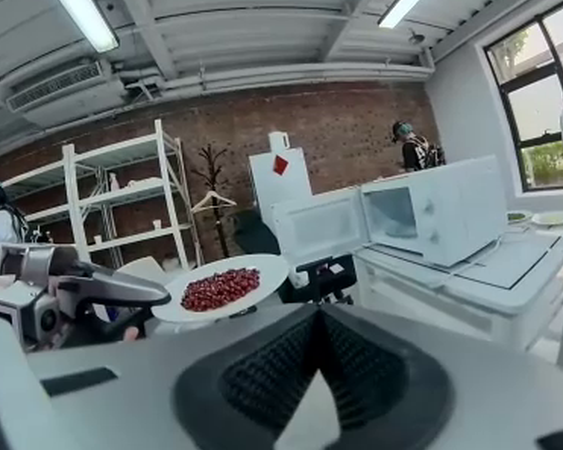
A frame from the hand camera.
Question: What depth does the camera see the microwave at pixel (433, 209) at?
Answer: 1.4 feet

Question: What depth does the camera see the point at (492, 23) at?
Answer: 4.0 feet

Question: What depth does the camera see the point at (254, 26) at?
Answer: 5.5 feet

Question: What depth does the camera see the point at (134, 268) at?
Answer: 4.8 feet

